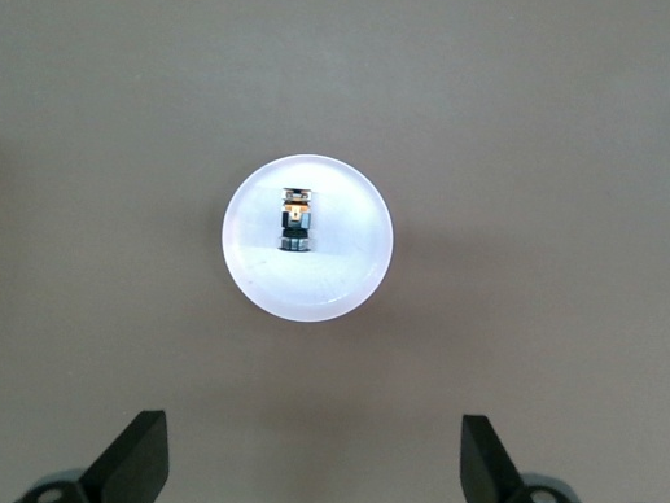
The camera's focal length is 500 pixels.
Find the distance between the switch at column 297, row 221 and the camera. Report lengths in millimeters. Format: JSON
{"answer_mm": 527}
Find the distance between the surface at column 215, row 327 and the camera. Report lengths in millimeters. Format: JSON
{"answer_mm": 588}
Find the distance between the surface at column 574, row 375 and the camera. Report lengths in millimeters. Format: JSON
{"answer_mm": 602}
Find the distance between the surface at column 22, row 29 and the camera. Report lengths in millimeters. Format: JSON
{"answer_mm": 519}
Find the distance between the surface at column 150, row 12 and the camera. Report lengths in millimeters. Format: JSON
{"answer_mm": 515}
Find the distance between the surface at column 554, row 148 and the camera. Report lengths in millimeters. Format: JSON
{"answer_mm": 545}
